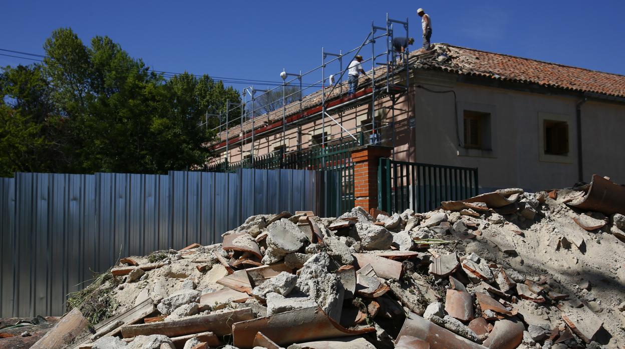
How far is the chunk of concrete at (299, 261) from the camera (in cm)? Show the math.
Opposite edges: (284, 256), (311, 256)
Real span ≈ 29.9 cm
Span in the image = 311 - 284 = 27 px
Focal length ≈ 490 px
Distance from the camera = focal length * real span / span in the image = 490 * 29.9 / 27 = 542.6 cm
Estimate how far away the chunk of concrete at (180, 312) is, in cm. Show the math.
Opposite edges: (165, 317), (198, 309)
Real span ≈ 31.8 cm
Span in the image = sqrt((198 - 165)^2 + (317 - 309)^2) = 34 px
Distance from the camera = focal length * real span / span in the image = 490 * 31.8 / 34 = 458.3 cm
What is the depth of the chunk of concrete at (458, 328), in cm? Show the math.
Opposite edges: (442, 319), (479, 338)
Real span ≈ 42.1 cm
Span in the image = sqrt((479 - 442)^2 + (338 - 319)^2) = 42 px
Distance from the camera = focal length * real span / span in the image = 490 * 42.1 / 42 = 491.2 cm
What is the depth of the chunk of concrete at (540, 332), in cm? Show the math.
Opposite edges: (528, 332), (551, 332)
Real span ≈ 26.2 cm
Span in the image = 551 - 528 = 23 px
Distance from the camera = focal length * real span / span in the image = 490 * 26.2 / 23 = 558.2 cm
